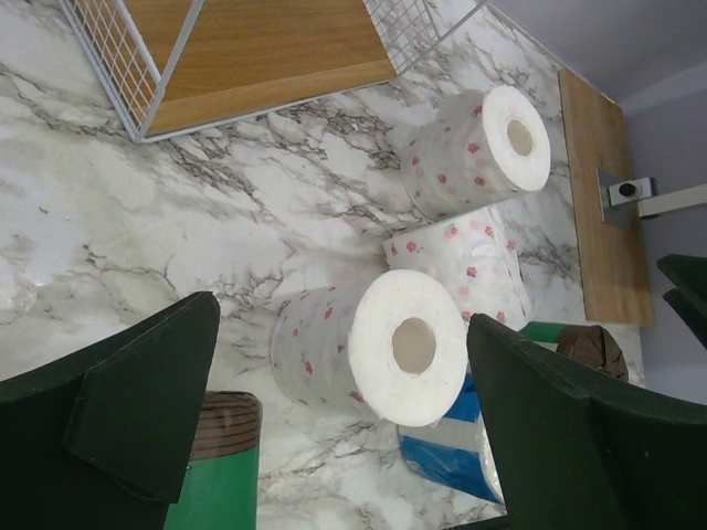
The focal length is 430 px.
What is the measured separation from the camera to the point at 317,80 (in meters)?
0.418

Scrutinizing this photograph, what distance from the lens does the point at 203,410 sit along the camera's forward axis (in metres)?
0.218

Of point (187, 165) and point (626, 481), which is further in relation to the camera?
point (187, 165)

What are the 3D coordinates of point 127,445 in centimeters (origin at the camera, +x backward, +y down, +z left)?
(-9.1, 3.7, 4.9)

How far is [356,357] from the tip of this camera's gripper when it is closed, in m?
0.123

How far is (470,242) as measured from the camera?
0.371 m

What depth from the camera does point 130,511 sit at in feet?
0.304

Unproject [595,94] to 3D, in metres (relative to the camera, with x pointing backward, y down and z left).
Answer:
(-0.816, -0.335, -0.457)

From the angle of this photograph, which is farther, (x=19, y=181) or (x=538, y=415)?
(x=19, y=181)

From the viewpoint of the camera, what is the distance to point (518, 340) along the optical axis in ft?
0.367

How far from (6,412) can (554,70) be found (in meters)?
0.881

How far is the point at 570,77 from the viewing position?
768 mm

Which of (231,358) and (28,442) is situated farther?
(231,358)

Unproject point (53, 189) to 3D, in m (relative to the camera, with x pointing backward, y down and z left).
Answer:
(-0.285, -0.054, 0.202)

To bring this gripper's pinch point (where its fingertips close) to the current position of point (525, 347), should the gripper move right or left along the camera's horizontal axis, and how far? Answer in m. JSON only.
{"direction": "right", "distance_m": 0.048}

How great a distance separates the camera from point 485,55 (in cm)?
62.8

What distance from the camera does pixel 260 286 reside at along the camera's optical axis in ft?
1.183

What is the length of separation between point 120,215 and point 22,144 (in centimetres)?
7.2

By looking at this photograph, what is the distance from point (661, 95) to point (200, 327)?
3.347ft

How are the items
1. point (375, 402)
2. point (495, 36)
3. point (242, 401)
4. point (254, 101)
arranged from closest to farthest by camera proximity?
point (242, 401)
point (375, 402)
point (254, 101)
point (495, 36)

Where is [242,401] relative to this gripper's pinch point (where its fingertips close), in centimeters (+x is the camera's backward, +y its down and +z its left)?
(-9.1, 5.4, 5.7)

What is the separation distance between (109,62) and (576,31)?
2.401 feet

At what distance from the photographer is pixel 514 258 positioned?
397 mm

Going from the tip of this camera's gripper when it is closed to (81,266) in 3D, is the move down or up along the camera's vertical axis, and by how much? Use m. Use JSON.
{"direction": "up", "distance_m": 0.021}

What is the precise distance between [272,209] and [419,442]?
0.247 m

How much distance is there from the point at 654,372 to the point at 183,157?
33.49 inches

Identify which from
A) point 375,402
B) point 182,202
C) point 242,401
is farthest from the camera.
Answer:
point 182,202
